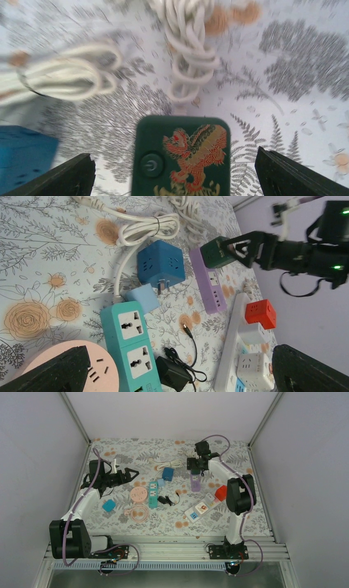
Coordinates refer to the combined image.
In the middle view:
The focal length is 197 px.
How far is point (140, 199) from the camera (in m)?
0.40
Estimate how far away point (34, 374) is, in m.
0.07
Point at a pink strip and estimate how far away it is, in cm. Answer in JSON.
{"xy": [109, 383], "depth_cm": 22.0}
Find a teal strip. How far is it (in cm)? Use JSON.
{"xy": [134, 342], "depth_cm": 25.9}
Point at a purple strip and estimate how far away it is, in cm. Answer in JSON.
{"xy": [209, 286], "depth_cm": 44.4}
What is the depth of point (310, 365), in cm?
6.8
